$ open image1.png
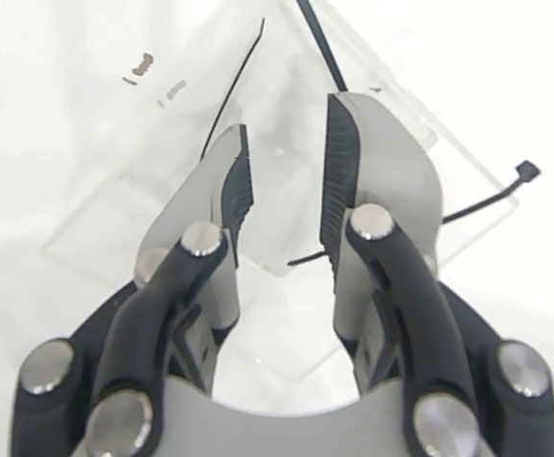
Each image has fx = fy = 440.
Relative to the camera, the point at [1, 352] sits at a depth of 0.19 meters.
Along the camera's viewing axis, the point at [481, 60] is 0.13 meters out.
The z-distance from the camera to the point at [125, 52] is 0.12 meters.
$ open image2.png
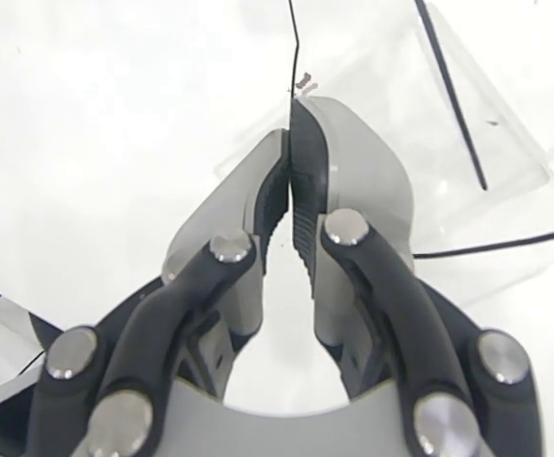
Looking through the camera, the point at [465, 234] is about 0.18 meters away.
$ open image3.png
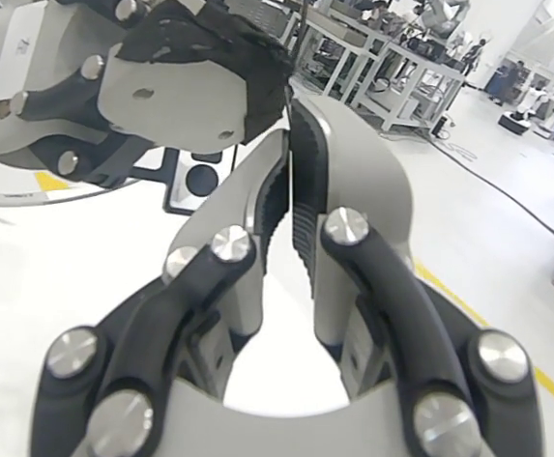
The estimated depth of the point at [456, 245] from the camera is 2.73 meters.
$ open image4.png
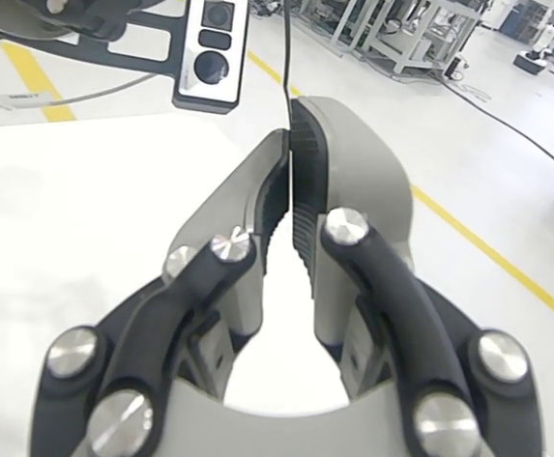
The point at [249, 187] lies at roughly 0.10 meters from the camera.
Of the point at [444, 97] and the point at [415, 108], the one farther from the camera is the point at [444, 97].
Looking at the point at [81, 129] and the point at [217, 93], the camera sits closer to the point at [217, 93].
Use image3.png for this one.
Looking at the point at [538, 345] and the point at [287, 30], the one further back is the point at [287, 30].
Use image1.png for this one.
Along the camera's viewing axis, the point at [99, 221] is 0.16 meters out.
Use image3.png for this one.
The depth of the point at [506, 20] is 5.34 meters.
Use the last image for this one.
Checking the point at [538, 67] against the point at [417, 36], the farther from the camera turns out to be the point at [538, 67].
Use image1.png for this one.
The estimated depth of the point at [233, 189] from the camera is 0.10 meters.
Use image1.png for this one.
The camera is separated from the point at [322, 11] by 0.12 meters.
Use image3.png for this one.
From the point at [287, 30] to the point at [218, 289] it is 4.41 meters.
